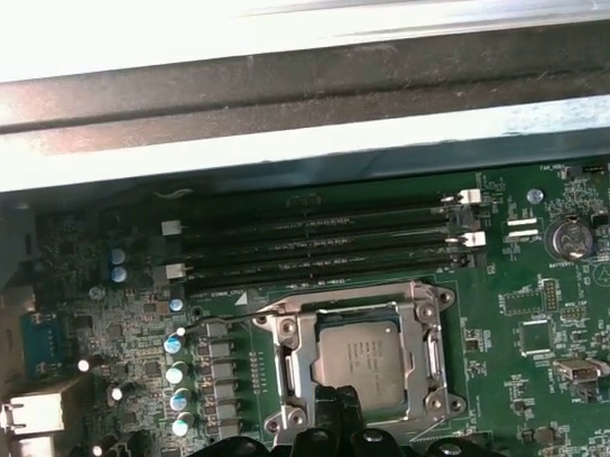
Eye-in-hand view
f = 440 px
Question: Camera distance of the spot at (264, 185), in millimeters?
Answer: 222 mm

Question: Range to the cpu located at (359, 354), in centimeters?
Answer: 21.7 cm

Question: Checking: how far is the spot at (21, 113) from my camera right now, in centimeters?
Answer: 7.6 cm

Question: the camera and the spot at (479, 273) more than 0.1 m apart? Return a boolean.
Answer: true

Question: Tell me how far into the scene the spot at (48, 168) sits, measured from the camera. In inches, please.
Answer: 3.0 in

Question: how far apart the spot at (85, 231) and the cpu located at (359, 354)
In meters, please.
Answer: 0.151 m

